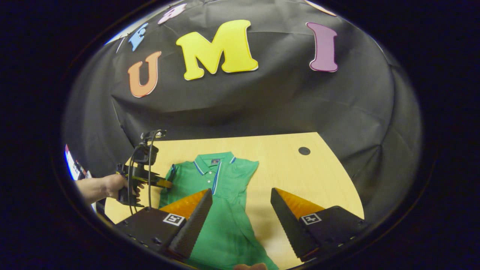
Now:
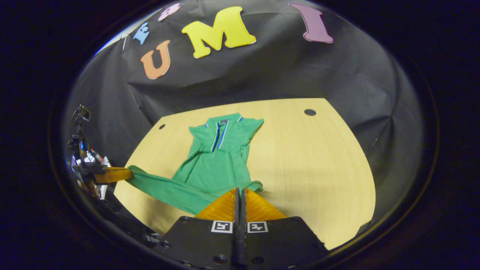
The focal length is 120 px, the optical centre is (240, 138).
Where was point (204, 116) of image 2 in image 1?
[192, 150]
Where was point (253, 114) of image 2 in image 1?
[246, 152]
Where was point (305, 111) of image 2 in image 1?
[299, 149]
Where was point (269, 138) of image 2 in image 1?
[265, 182]
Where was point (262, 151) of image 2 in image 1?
[260, 198]
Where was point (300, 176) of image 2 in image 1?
hidden
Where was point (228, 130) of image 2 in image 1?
[221, 173]
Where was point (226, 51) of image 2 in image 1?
[222, 77]
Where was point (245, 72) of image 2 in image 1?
[239, 103]
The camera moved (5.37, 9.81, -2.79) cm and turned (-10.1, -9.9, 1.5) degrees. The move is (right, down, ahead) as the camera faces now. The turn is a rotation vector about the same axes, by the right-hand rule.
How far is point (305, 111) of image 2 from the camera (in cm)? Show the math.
Match in image 1: (299, 149)
Lens distortion: too large to triangulate
Estimated depth ≈ 46.3 cm
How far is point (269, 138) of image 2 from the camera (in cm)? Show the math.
Match in image 1: (265, 182)
Lens distortion: too large to triangulate
Estimated depth ≈ 39.4 cm
